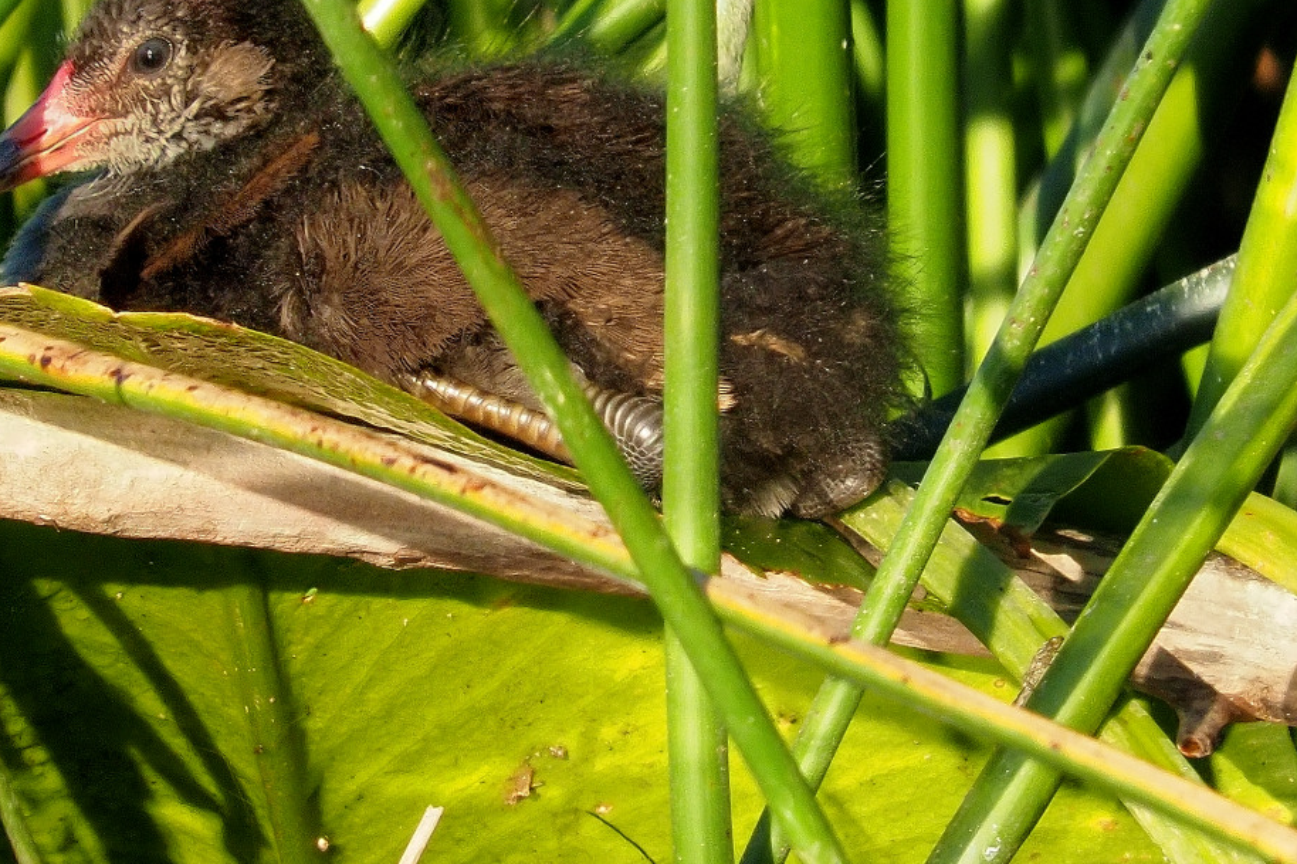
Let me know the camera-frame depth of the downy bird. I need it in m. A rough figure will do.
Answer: 0.41 metres
